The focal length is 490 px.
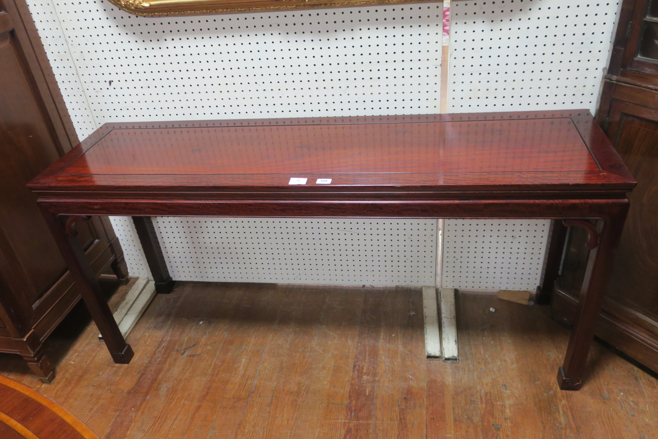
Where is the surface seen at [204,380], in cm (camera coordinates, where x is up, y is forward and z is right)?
(-66, 202, -51)

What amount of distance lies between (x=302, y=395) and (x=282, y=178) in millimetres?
906

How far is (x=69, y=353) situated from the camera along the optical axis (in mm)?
2201

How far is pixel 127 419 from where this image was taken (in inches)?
74.0

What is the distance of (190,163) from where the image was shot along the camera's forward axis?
166cm

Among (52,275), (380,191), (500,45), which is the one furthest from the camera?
(52,275)

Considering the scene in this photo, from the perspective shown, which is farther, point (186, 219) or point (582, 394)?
point (186, 219)

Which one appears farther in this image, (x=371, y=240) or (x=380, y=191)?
(x=371, y=240)

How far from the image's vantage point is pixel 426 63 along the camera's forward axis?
1786 mm

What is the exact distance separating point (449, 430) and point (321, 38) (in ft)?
4.87

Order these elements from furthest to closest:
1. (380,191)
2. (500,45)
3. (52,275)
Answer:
(52,275) > (500,45) > (380,191)

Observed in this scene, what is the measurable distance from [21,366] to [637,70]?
266cm

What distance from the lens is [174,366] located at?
2094mm

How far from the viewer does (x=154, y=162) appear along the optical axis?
1.69 metres

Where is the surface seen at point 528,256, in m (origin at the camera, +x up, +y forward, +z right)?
(-0.16, 2.15, 0.88)

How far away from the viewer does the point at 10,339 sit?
1.96 metres

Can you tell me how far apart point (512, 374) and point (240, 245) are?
51.8 inches

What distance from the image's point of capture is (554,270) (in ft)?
7.00

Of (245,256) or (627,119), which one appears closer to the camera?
(627,119)

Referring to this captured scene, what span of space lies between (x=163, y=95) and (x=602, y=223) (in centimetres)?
167

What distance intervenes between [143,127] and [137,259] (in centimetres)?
80

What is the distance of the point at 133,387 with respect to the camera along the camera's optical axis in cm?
201

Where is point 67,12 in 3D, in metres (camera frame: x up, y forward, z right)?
(0.79, 1.86, -0.99)
